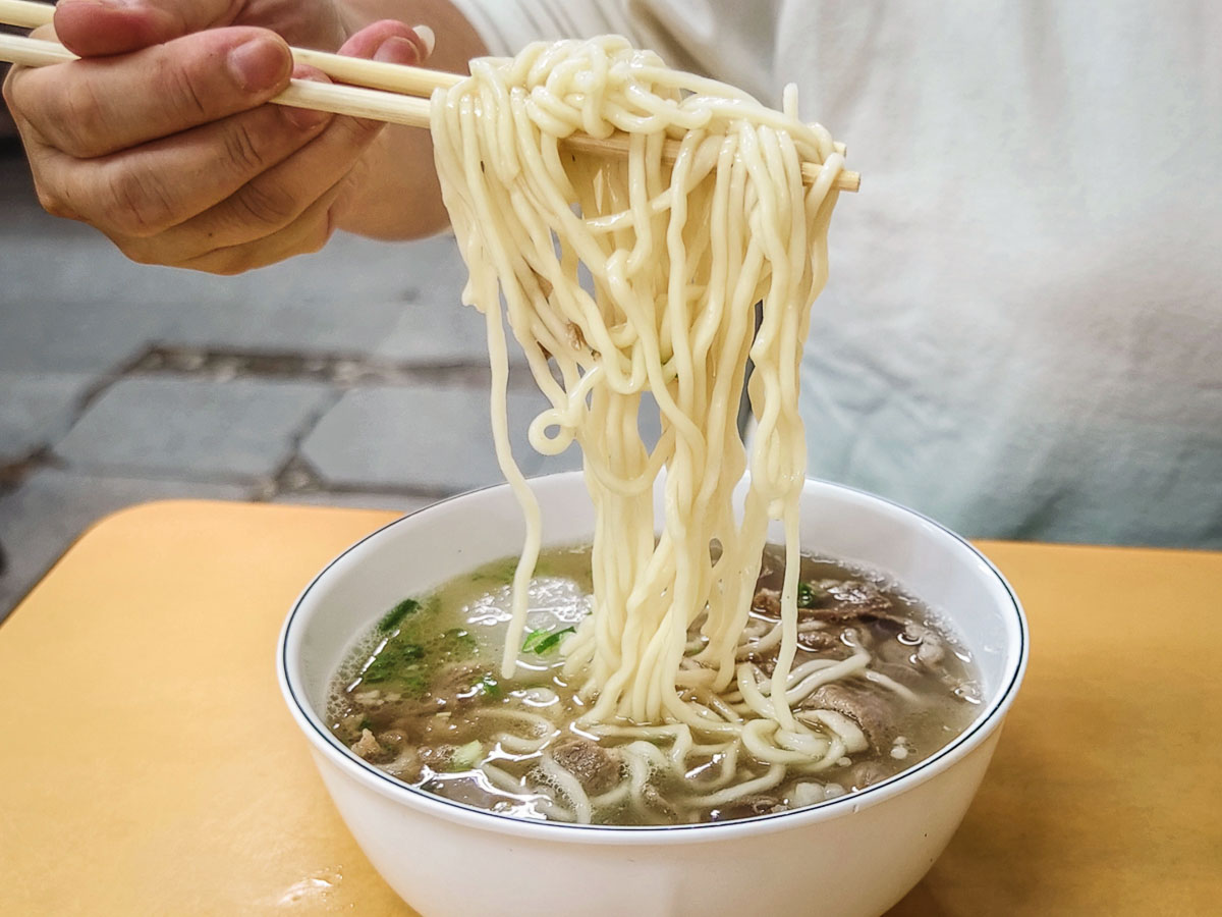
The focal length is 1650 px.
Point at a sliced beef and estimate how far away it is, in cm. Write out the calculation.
Position in the image: (857, 710)
Opposite edges: (818, 690), (893, 730)
Span in the image = √((893 - 818)² + (730 - 690)²) = 85 px
Real span ≈ 2.3 cm
Depth = focal length × real span / span in the image = 1650 × 2.3 / 85 = 44.6 cm
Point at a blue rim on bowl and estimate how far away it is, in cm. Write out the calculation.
Position in the image: (655, 832)
Opposite edges: (313, 735), (1009, 704)
Span in the image = √((1009 - 313)² + (735 - 704)²) = 697 px
Real span ≈ 15.8 cm
Depth = focal length × real span / span in the image = 1650 × 15.8 / 697 = 37.4 cm
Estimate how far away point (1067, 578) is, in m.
0.56
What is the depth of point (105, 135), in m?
0.46
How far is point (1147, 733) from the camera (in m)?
0.48
